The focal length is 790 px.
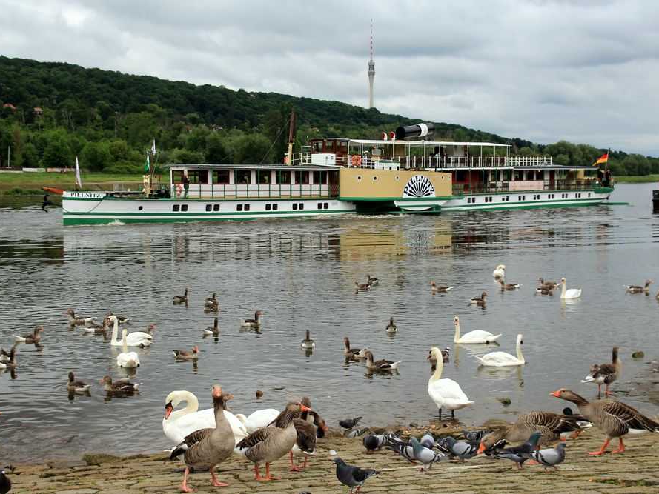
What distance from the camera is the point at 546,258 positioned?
40.3 m

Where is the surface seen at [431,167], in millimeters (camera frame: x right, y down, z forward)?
(9758, -7624, 75698)

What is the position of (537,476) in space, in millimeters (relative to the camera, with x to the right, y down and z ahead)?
(2589, 2856, 9809)

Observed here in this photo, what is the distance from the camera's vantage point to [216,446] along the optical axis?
32.7 ft

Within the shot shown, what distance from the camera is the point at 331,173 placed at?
70.1m

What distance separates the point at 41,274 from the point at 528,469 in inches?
1104

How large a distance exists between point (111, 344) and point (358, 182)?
50.4 meters

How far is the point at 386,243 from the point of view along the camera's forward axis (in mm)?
47487

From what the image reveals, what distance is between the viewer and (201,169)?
211 feet

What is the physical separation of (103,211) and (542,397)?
160 feet

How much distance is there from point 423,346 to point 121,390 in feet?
26.0

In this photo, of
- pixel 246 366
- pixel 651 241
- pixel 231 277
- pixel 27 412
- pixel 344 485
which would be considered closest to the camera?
pixel 344 485

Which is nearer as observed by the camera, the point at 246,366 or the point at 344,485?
the point at 344,485

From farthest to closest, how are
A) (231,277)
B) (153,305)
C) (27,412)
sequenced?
(231,277) → (153,305) → (27,412)

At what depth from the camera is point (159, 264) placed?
37.7 metres

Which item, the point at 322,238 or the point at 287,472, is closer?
the point at 287,472

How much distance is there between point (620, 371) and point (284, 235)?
37507mm

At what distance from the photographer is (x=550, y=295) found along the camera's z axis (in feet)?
93.2

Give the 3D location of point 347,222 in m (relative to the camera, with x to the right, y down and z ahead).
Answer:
(1.43, -1.97, 63.27)

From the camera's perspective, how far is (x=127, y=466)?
11571 mm

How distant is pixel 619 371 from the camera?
52.5 feet

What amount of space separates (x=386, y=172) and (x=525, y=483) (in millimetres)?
61368

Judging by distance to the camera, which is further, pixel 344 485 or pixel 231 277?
pixel 231 277
